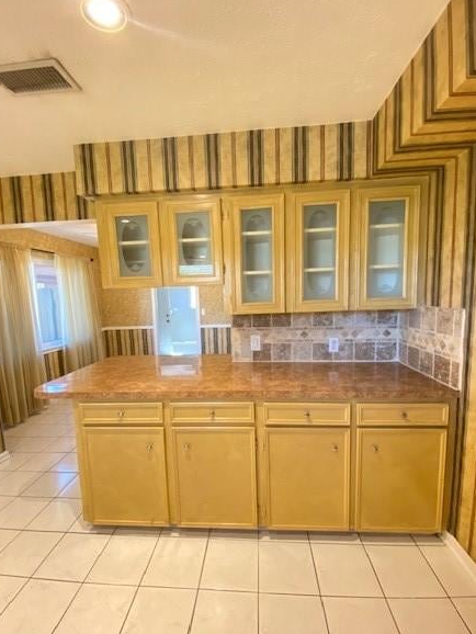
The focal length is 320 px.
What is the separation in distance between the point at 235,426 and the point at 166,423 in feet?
1.37

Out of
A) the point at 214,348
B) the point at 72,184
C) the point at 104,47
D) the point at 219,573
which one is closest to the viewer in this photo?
the point at 104,47

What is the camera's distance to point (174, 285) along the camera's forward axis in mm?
2203

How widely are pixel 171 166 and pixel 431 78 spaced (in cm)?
141

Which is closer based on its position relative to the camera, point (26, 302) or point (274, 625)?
point (274, 625)

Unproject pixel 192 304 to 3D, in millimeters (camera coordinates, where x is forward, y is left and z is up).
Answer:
(6041, 869, 231)

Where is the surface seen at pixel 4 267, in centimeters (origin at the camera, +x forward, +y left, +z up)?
(376, 277, 59)

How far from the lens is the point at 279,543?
1882 mm

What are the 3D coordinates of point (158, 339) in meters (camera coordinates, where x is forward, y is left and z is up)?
(6.10, 1.54, -0.44)

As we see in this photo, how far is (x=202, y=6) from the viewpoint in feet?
3.74

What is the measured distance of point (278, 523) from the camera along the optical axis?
189cm

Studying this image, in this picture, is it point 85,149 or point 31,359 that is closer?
point 85,149

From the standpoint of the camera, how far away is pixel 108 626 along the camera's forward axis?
1.40 m

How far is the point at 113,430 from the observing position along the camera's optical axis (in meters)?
1.92

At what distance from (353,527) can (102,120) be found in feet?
9.09

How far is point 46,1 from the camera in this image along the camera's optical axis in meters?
1.10

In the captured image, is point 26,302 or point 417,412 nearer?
point 417,412

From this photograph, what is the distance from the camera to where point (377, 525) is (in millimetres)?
1845

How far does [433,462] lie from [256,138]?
2.19 m

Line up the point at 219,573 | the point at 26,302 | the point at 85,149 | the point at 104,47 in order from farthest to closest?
the point at 26,302, the point at 85,149, the point at 219,573, the point at 104,47

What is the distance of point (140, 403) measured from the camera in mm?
1895

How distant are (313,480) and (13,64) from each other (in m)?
2.50

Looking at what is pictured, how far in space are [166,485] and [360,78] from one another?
241 centimetres
